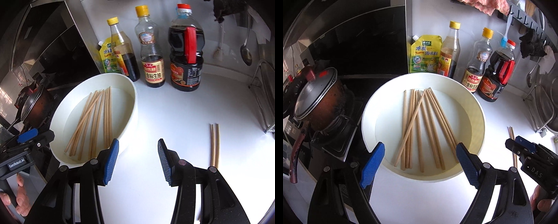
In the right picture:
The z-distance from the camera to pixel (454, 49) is 270 millimeters.
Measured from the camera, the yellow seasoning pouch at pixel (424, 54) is 376 millimeters away.
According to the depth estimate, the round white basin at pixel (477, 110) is 248 millimeters from the camera.
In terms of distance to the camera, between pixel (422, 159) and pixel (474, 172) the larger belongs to pixel (422, 159).
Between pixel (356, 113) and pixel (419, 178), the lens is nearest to pixel (419, 178).
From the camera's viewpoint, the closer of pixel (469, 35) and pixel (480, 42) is pixel (480, 42).
